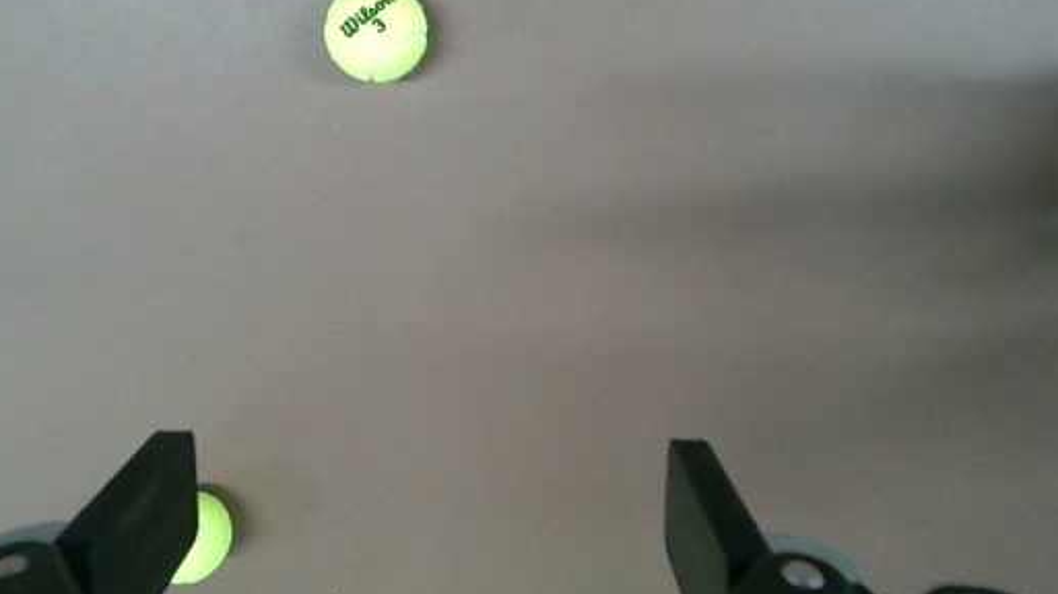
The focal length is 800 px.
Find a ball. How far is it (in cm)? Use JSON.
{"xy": [378, 17], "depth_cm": 51.8}
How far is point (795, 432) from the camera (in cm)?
64.0
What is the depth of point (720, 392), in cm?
63.4
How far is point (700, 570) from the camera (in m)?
0.13
